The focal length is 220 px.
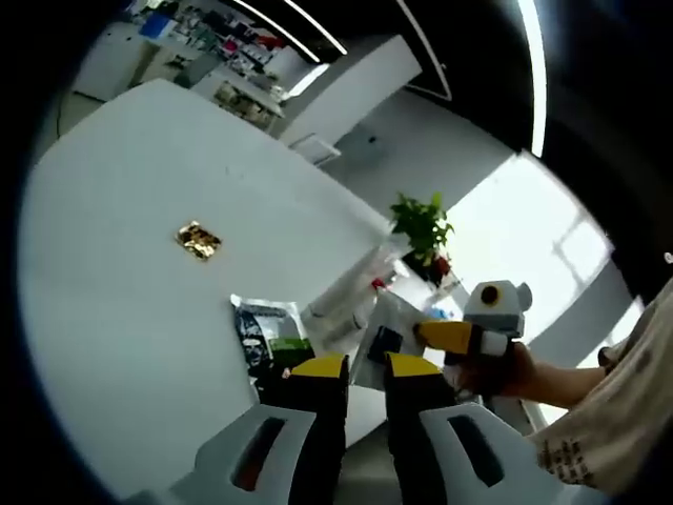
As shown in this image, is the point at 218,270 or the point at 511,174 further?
the point at 511,174

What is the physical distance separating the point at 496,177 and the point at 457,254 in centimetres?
105.8

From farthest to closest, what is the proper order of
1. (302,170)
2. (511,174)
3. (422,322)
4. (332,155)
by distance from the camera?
(511,174), (332,155), (302,170), (422,322)

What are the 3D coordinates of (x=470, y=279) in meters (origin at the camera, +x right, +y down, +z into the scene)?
(1.189, 0.217, 2.154)

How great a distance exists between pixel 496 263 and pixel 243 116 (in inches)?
167.43

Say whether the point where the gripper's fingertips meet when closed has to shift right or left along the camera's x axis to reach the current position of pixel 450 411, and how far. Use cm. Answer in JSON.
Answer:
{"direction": "right", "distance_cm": 3.2}

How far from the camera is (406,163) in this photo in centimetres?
269.3

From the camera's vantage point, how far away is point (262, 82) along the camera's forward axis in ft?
8.519

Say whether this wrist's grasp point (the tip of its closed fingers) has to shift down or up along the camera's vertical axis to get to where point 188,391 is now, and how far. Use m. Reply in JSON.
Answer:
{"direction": "down", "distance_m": 0.077}

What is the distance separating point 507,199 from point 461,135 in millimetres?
1065

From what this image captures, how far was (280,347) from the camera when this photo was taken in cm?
26.5

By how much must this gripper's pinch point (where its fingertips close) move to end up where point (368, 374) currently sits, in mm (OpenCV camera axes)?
(9, 22, 3)

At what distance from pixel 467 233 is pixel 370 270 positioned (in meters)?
2.295

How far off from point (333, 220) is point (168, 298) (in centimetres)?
64.2

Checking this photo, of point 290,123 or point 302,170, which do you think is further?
point 290,123

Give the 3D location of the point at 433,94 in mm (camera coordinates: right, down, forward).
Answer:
(1131, -2481, 2542)

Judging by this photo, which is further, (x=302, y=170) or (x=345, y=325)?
(x=302, y=170)

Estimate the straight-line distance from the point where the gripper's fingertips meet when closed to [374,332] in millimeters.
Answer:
18

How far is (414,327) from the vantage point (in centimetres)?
15.3

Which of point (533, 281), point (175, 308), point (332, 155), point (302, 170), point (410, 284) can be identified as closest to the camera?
point (175, 308)

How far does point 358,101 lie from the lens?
2.264 m

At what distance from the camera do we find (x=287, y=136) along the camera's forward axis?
2275 millimetres

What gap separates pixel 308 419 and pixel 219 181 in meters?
0.491

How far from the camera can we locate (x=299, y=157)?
3.451ft

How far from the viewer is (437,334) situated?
15.1cm

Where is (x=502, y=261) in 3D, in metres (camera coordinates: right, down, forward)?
(1.508, 0.027, 1.997)

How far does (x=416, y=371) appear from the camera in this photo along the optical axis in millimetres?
84
